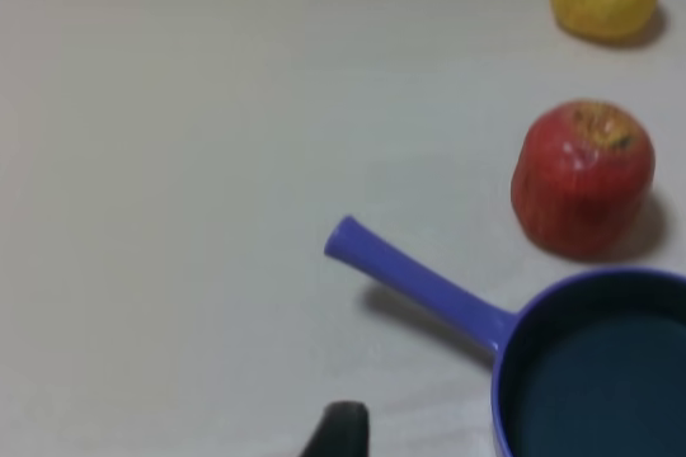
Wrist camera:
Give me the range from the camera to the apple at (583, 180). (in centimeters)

Around 38.3 centimeters.

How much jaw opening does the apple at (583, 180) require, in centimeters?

Around 6.6 centimeters.

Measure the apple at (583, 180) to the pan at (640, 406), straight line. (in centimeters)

Around 11.2 centimeters.

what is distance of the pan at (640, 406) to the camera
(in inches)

Around 14.6 inches.

